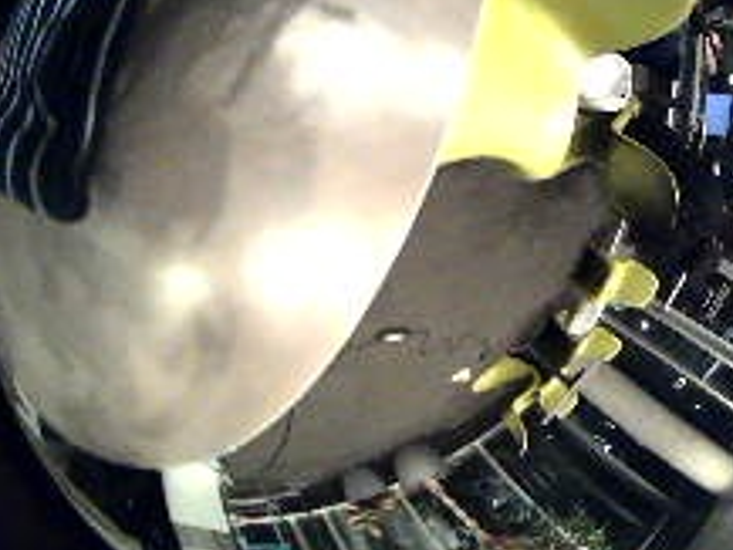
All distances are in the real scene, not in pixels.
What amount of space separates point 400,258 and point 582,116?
1.242 metres

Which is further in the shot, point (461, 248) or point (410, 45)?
point (461, 248)

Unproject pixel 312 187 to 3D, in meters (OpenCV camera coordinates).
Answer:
(-0.027, -0.040, 0.117)

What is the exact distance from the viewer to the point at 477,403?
2724 millimetres

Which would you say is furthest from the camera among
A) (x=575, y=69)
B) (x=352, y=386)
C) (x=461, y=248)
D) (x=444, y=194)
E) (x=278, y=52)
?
(x=352, y=386)

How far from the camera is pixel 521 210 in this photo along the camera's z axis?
1.265 metres

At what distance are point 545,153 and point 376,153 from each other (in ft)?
2.227

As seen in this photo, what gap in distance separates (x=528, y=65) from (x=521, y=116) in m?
0.129

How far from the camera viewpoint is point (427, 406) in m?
2.205

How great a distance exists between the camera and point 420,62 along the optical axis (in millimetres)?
94

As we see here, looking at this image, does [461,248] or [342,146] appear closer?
[342,146]

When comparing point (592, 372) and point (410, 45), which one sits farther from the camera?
point (592, 372)

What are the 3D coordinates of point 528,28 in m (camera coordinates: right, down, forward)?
(0.346, -0.545, 0.310)

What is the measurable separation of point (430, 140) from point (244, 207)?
0.101 meters

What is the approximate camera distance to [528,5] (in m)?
0.271

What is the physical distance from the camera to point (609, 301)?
1838 millimetres

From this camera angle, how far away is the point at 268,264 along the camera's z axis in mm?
133

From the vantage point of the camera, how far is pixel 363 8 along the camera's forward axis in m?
0.073

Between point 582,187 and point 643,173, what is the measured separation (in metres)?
1.060

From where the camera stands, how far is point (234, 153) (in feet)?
0.321

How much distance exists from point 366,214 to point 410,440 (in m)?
3.085

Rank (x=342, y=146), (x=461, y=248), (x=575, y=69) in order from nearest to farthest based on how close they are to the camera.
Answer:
(x=342, y=146) < (x=575, y=69) < (x=461, y=248)

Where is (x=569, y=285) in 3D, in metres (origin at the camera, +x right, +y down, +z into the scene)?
(2.019, 0.217, 2.097)
